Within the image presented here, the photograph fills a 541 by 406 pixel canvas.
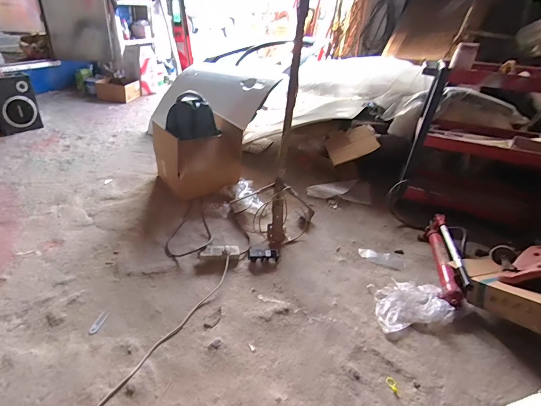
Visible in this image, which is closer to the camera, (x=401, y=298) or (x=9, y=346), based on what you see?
(x=9, y=346)

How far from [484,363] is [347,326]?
0.402 m

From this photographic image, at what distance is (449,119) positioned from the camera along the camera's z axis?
190.6 cm

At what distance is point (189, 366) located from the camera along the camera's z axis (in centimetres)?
89.2

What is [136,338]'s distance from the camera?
0.935 m

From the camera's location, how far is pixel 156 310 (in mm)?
1034

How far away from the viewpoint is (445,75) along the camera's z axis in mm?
1556

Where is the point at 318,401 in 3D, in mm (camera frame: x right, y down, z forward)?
(128, 549, 872)

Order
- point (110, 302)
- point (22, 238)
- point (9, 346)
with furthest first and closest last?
1. point (22, 238)
2. point (110, 302)
3. point (9, 346)

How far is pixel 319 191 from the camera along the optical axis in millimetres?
1823

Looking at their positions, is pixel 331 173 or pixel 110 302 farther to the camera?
pixel 331 173

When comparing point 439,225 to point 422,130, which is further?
point 422,130

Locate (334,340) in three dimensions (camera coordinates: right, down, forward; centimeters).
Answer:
(20.3, 44.8, 103.7)

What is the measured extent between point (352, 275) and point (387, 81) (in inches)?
63.20

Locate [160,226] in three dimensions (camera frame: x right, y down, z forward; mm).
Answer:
(-510, 108, 1368)

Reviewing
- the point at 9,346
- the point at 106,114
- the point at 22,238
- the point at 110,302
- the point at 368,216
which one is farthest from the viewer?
the point at 106,114

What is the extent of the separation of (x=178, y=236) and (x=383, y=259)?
90.9 cm

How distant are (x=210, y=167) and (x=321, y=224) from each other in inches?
25.33

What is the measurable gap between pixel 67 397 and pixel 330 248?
1.073 m

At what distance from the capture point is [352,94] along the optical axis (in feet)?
8.590

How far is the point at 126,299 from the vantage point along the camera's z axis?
3.439ft

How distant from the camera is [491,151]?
1559 mm

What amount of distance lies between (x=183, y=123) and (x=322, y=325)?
1.142 meters
